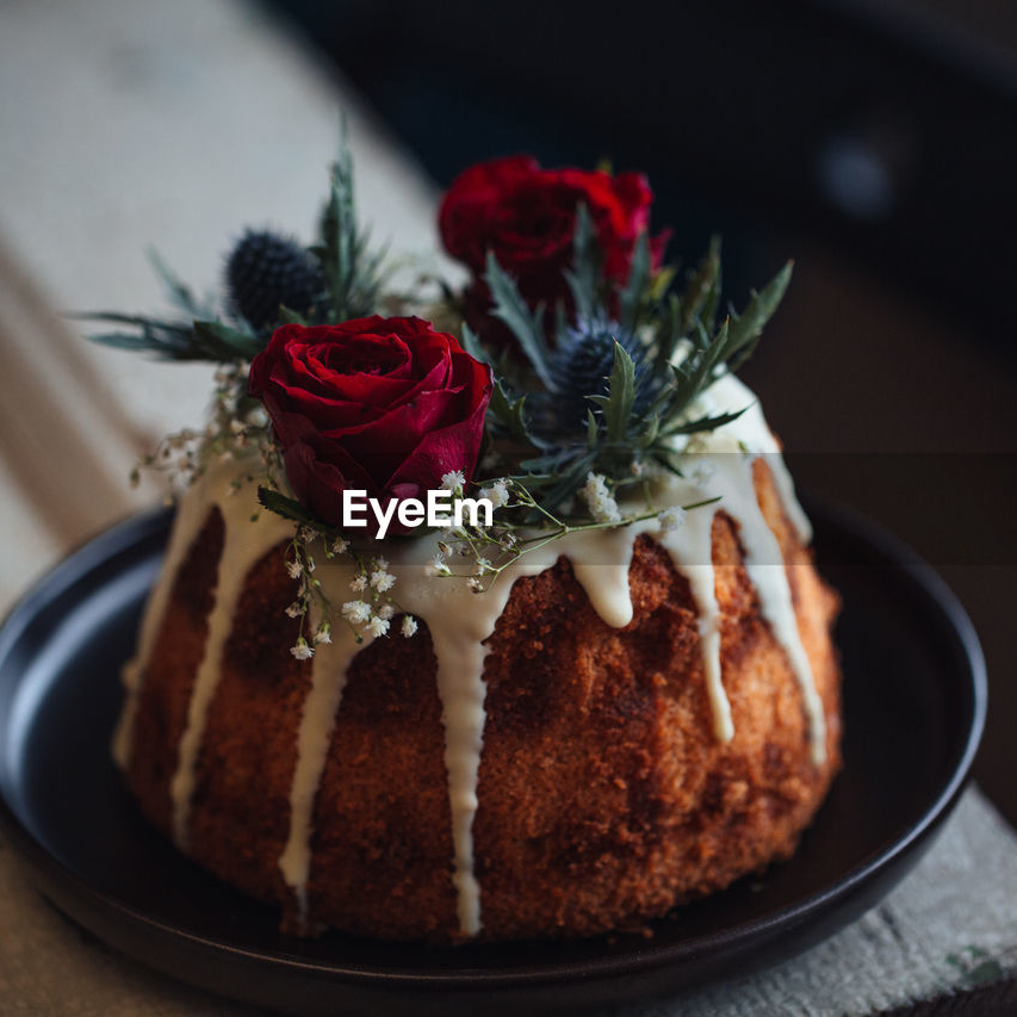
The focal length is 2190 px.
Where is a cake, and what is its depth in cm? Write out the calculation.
Pixel: (485, 639)
Edges: (125, 669), (833, 608)
Span in pixels = sqrt((833 - 125)**2 + (669 - 608)**2) = 711 px
Actual span ~ 18.6 cm
Distance = focal length * actual span / span in pixels = 2190 * 18.6 / 711 = 57.3 cm
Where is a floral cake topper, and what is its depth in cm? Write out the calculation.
Pixel: (454, 380)
Edges: (143, 460), (773, 314)
Span in pixels = sqrt((773 - 143)**2 + (460 - 314)**2) = 647 px
Actual span ~ 16.6 cm
Distance = focal length * actual span / span in pixels = 2190 * 16.6 / 647 = 56.2 cm
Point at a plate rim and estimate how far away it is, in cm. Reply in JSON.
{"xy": [463, 977], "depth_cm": 52.9}
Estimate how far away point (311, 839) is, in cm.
57.8
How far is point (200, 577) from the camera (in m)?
0.61
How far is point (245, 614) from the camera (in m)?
0.59
